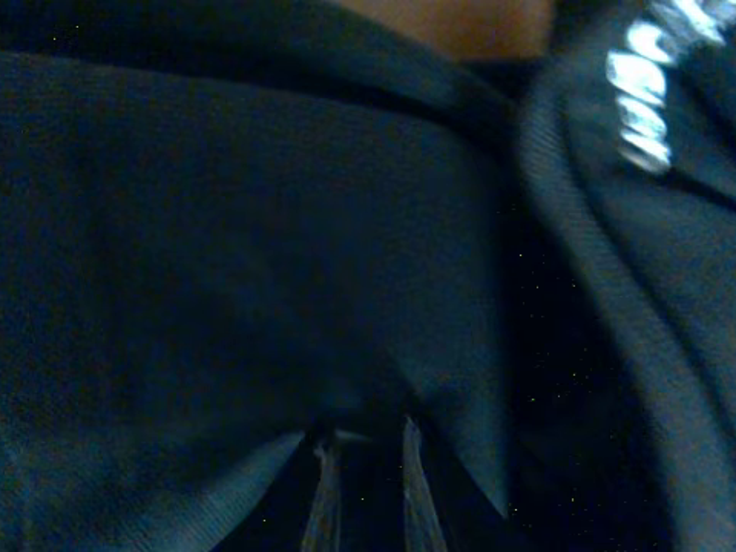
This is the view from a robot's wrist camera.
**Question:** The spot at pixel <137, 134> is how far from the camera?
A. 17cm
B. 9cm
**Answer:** B

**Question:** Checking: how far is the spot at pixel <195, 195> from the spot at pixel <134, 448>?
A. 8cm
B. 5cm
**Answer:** B

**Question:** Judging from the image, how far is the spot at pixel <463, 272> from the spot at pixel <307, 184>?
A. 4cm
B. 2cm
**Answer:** A

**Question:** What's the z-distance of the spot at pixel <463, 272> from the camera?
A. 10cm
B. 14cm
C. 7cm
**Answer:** A

